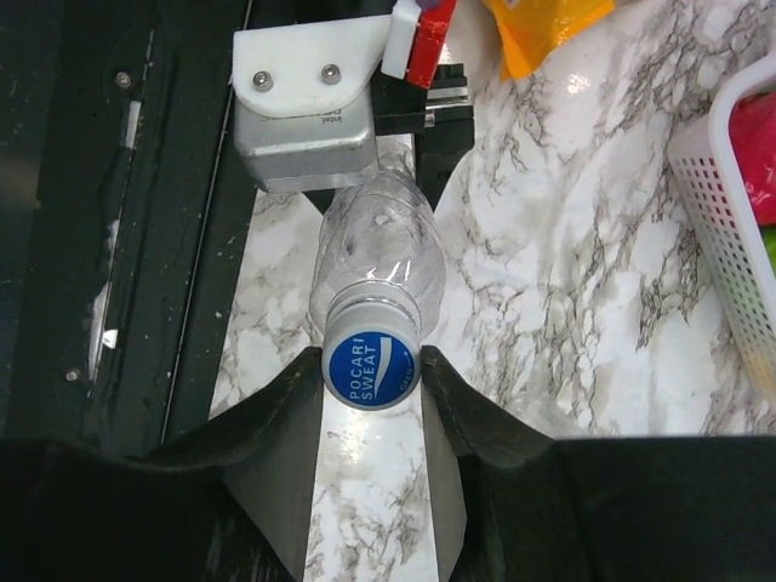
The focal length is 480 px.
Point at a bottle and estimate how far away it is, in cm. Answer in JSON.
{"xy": [381, 273], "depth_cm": 15.9}
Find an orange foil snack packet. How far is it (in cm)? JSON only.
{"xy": [535, 27], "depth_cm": 33.0}
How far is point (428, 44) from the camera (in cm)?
12.0
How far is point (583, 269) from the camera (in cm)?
43.7
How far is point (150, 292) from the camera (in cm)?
39.3
